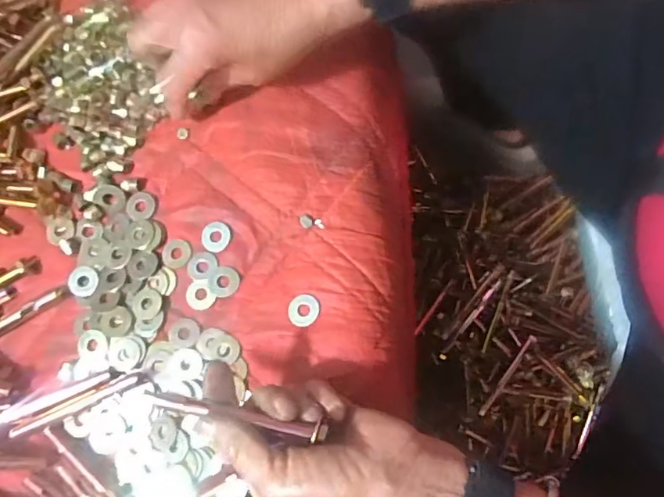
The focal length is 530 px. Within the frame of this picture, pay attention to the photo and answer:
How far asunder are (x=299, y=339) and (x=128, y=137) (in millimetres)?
205

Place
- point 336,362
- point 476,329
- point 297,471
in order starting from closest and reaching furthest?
point 297,471
point 336,362
point 476,329

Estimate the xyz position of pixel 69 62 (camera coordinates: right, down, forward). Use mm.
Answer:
(-202, -146, 456)

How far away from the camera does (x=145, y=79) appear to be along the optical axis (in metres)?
0.437

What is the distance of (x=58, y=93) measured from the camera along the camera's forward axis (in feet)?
1.489

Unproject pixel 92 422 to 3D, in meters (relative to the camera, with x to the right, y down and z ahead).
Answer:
(-0.157, 0.117, 0.386)

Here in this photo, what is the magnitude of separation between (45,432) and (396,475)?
25.1cm

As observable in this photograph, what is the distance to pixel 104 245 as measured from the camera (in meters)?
0.420

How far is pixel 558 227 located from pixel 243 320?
0.485m

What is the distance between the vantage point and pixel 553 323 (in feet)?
1.954

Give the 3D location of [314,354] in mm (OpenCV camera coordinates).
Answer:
(-10, 71, 364)

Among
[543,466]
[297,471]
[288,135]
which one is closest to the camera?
[297,471]

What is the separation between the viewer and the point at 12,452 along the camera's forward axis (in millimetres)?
387

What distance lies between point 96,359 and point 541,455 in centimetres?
56.5

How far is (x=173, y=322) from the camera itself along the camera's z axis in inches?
15.60

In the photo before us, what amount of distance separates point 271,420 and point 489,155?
24.06 inches

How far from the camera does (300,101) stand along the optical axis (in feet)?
1.343

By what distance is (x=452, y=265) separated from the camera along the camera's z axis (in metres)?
0.617

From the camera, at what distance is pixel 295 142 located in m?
0.394

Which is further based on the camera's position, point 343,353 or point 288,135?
point 288,135

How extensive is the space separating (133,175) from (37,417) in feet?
0.585

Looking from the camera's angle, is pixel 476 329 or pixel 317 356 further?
pixel 476 329

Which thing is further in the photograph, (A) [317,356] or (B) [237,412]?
(A) [317,356]
